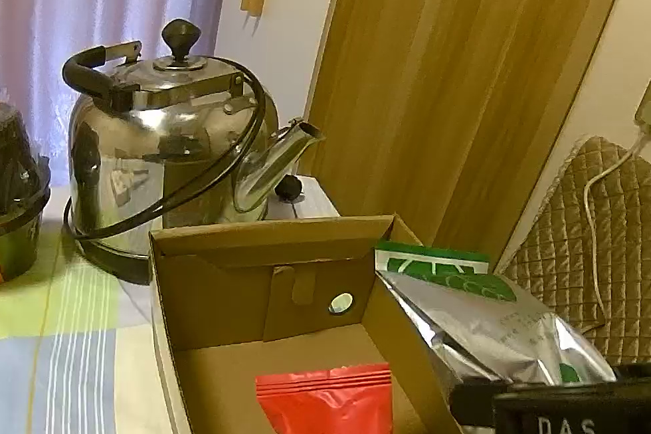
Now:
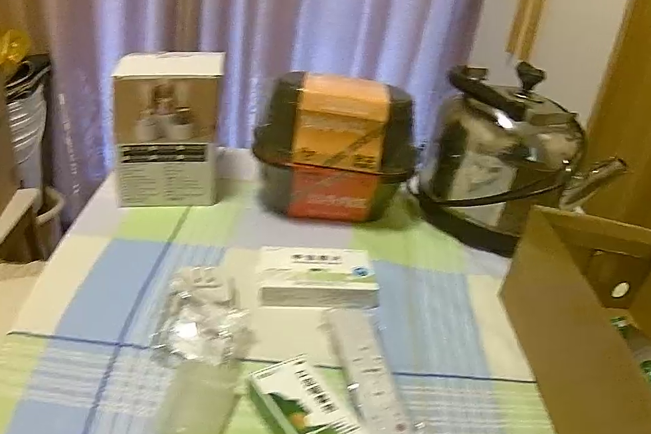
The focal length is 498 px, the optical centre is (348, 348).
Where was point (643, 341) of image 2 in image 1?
hidden
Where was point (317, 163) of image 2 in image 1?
out of view
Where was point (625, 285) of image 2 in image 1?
[346, 295]
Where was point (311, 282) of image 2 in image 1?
out of view
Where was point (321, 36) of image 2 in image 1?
[57, 32]
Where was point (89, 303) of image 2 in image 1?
out of view
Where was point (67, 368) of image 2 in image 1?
out of view
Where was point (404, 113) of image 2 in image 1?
[4, 138]
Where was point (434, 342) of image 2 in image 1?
out of view
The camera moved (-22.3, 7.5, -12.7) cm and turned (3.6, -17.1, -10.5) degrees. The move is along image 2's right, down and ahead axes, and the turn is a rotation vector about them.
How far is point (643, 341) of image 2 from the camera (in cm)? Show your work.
Match in image 1: hidden, so can't triangulate
Depth by eye ≈ 48.0 cm
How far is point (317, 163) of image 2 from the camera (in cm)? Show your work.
Match in image 1: out of view, so can't triangulate
Depth by eye ≈ 54.8 cm
